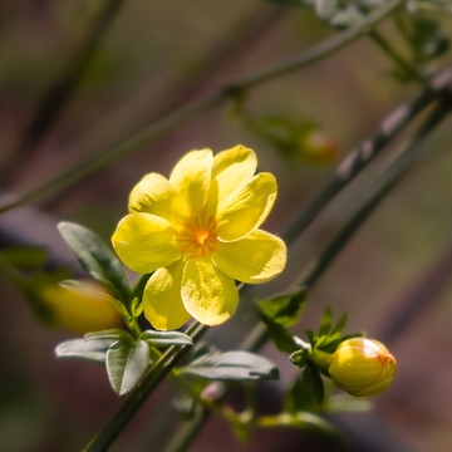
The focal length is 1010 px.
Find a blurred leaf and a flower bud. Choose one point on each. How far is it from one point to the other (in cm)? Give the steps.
Blurred leaf: at (232, 367), depth ≈ 21.9 cm
Flower bud: at (80, 305), depth ≈ 24.9 cm
Gap in the image plane ≈ 4.1 cm
Depth gap = 24.9 - 21.9 = 3.0 cm
Distance = sqrt(gap in the image plane^2 + depth gap^2) = sqrt(4.1^2 + 3.0^2) = 5.1 cm
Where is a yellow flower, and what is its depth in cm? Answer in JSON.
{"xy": [200, 236], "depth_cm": 23.2}
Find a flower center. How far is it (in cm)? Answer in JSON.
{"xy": [197, 237], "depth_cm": 23.3}
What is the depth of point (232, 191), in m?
0.231
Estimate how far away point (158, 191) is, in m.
0.228
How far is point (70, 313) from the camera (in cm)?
24.8
